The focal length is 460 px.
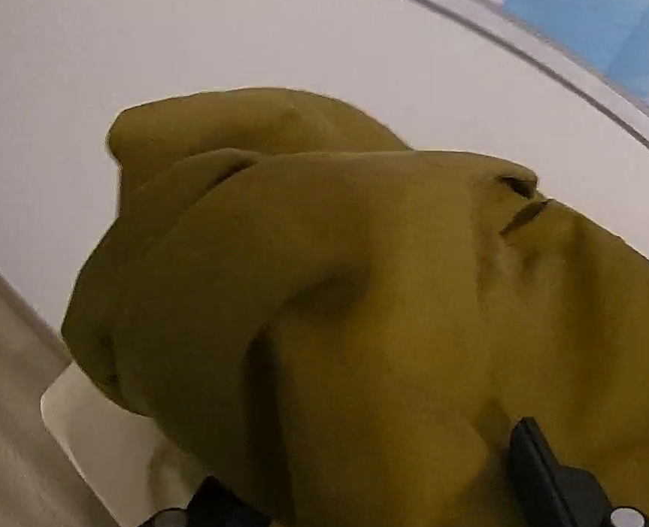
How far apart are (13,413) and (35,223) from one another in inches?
18.30

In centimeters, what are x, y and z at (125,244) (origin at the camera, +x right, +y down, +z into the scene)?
(-4.9, -0.5, 10.6)

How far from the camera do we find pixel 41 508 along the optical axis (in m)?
0.757

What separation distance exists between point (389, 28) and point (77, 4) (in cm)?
37.8

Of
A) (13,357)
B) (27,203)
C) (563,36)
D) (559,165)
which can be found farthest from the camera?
(13,357)

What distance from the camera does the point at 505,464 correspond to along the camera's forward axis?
0.091 m

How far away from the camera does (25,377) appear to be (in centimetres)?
89.6

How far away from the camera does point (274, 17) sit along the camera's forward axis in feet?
1.030

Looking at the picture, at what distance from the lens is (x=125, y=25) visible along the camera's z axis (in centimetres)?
39.0

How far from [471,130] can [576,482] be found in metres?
0.253

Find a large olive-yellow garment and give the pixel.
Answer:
[432,323]

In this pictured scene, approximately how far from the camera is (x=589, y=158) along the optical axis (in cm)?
25.0

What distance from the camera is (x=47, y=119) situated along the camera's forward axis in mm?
545

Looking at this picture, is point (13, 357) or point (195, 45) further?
point (13, 357)

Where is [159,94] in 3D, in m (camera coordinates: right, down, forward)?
(-0.165, -0.167, 0.412)

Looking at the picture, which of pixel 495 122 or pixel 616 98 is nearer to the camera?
pixel 616 98

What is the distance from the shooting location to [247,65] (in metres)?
0.347

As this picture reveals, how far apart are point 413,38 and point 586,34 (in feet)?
0.362
